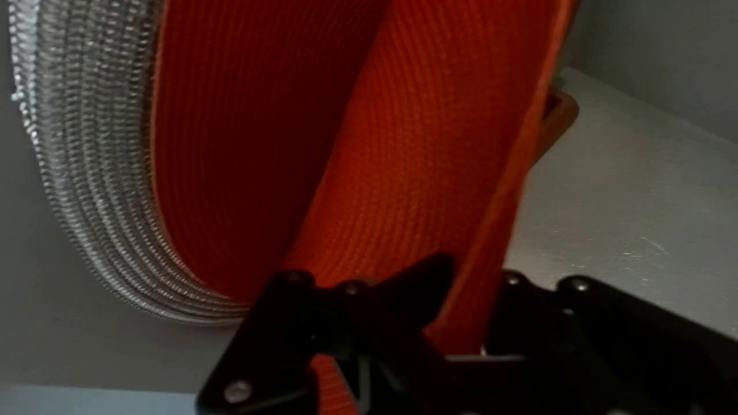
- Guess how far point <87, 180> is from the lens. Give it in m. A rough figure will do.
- 0.18 m
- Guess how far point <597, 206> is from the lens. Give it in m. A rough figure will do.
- 0.50 m
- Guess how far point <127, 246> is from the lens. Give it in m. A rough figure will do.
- 0.21 m
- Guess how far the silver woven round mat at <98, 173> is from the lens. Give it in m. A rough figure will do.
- 0.18 m
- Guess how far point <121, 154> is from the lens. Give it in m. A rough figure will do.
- 0.17 m
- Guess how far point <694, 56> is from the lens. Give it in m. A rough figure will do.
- 0.45 m
